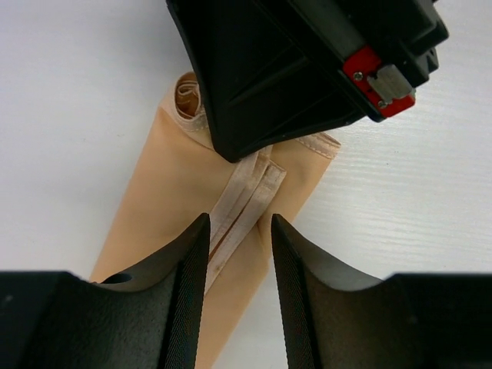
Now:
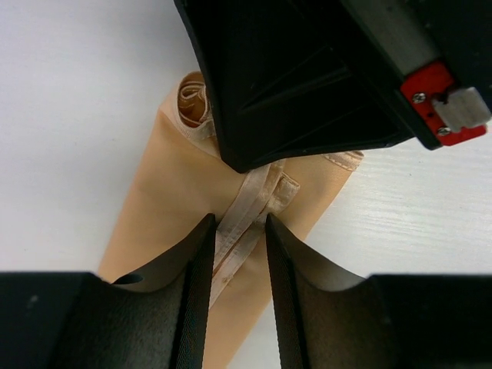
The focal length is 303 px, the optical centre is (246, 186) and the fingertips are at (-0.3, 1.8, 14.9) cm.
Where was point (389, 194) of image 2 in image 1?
[370, 183]
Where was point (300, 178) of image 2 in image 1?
[286, 165]
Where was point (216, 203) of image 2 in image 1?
[209, 193]
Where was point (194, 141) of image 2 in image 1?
[190, 133]
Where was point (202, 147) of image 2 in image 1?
[197, 139]
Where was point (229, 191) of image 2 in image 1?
[221, 180]
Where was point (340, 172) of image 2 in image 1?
[321, 160]
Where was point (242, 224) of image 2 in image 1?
[232, 213]
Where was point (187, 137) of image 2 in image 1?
[183, 128]
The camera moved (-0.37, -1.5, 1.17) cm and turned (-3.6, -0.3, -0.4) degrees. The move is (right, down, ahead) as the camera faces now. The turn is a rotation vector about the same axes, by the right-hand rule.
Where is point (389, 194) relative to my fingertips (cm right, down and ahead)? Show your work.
Same point in image 1: (370, 183)
Lens distortion: small
Without the rotation = (370, 183) rotated by (3.6, 0.3, 0.4) degrees = (372, 165)
Shift in y = 165 - 194 = -29 px
Pixels from centre = 165 - 186 = -21 px
Depth = (focal length × move down - pixels from centre × move ahead) / shift = (303 × (-1.5) - (-21) × 1.17) / (-29) = (-454.5 - (-24.57)) / (-29) = -429.93 / (-29) = 14.8 cm
Right of the camera = (x - centre x) × depth / focal length = (389 - 246) × 14.8 / 303 = 7.0 cm
Down from the camera = (y - centre y) × depth / focal length = (194 - 186) × 14.8 / 303 = 0.4 cm
Offset = (right, down, depth) - fingertips = (7.0, 0.4, 14.8) - (-0.3, 1.8, 14.9) = (7.3, -1.4, -0.1) cm
Between the fingers? no
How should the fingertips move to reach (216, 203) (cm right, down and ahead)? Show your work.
Same point in image 1: (209, 193)
Lens distortion: small
Without the rotation = (209, 193) rotated by (3.6, 0.3, 0.4) degrees = (211, 174)
Shift in y = 174 - 203 = -29 px
Pixels from centre = 174 - 186 = -12 px
Depth = (focal length × move down - pixels from centre × move ahead) / shift = (303 × (-1.5) - (-12) × 1.17) / (-29) = (-454.5 - (-14.04)) / (-29) = -440.46 / (-29) = 15.2 cm
Right of the camera = (x - centre x) × depth / focal length = (216 - 246) × 15.2 / 303 = -1.5 cm
Down from the camera = (y - centre y) × depth / focal length = (203 - 186) × 15.2 / 303 = 0.9 cm
Offset = (right, down, depth) - fingertips = (-1.5, 0.9, 15.2) - (-0.3, 1.8, 14.9) = (-1.2, -0.9, 0.3) cm
Between the fingers? maybe
